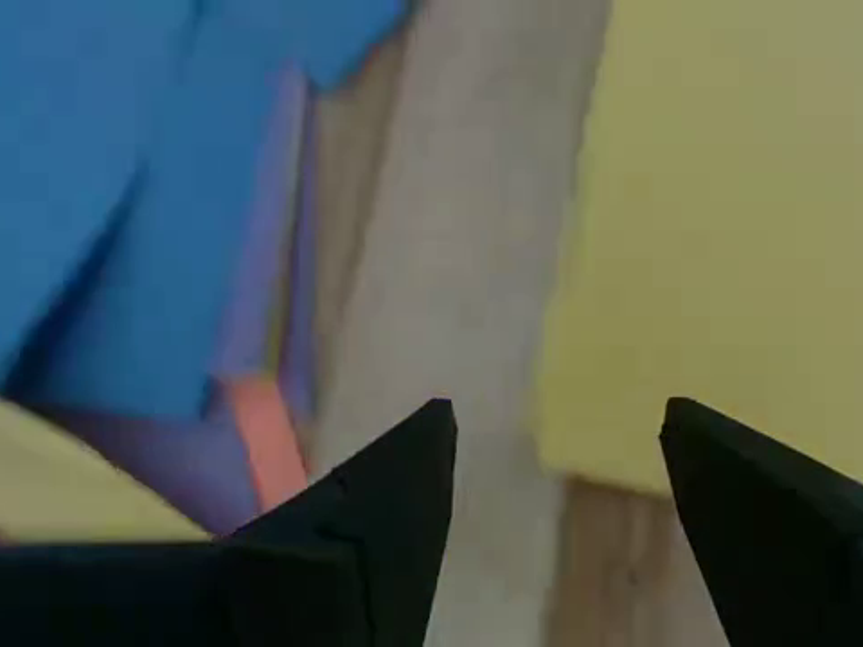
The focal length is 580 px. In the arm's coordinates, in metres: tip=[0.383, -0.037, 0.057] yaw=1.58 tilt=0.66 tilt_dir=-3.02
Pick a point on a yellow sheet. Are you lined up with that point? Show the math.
Yellow sheet: pixel (822, 279)
Spot straight below the gripper: (568, 454)
Error right in the picture ≈ 0.070 m
Error up in the picture ≈ 0.044 m
Picture right, in the arm's axes = (cos(yaw), sin(yaw)) = (cos(1.58), sin(1.58)) = (-0.009, 1.000)
Picture up, in the arm's axes = (-sin(yaw), cos(yaw)) = (-1.000, -0.009)
Move = error right * picture right + error up * picture up = 0.070 * (-0.009, 1.000) + 0.044 * (-1.000, -0.009) = (-0.045, 0.070) m
Target = tip + move = (0.383, -0.037) + (-0.045, 0.070) = (0.338, 0.033) m
Length of the move = sqrt((-0.045)^2 + 0.070^2) = 0.083 m
Lined up (within 0.02 m)? 0.083 >= 0.02, so no
